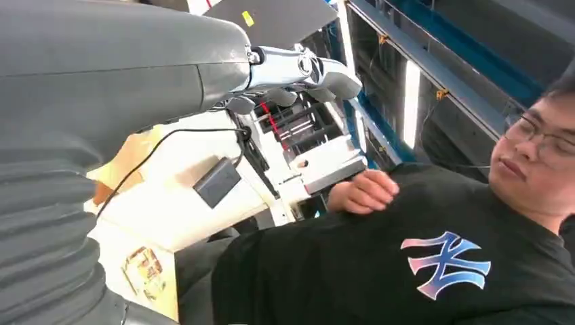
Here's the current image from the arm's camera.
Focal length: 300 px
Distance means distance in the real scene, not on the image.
Tell me how far it is between the spot at (112, 280) and the spot at (180, 258). Round it. Don't use digits.
Answer:
nine inches
which one is more distant the spot at (105, 204) or the spot at (180, 258)
Answer:
the spot at (180, 258)
How far from the camera would you say the spot at (112, 280) is? Round it. Don't use digits.
Answer:
seventeen inches
